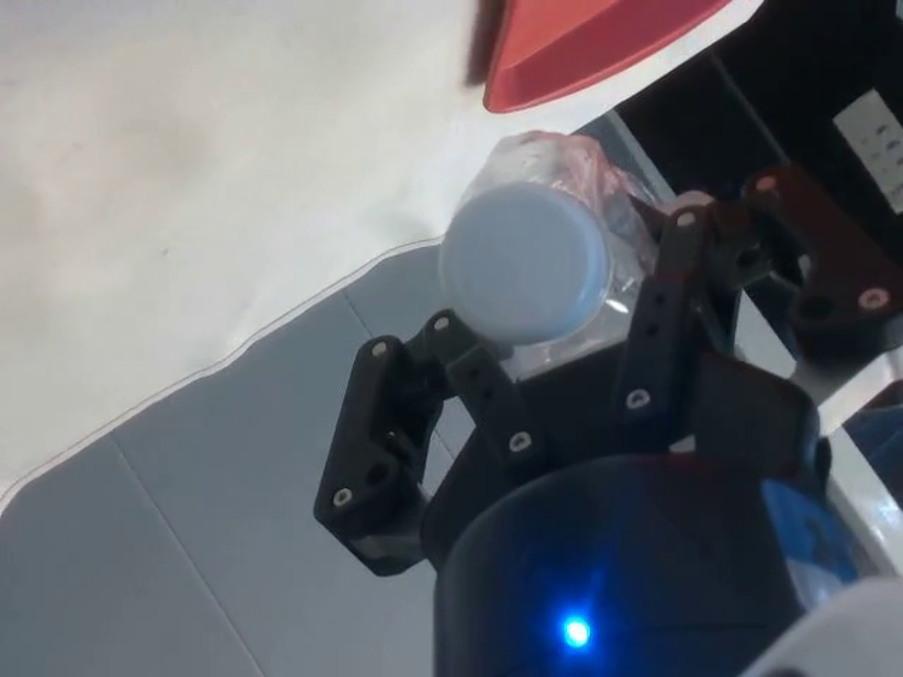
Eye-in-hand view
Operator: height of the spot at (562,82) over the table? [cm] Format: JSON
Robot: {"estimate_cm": 1.9}
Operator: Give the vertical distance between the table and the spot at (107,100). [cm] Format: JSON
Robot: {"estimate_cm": 0.0}
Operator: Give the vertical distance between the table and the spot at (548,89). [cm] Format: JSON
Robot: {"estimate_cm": 1.9}
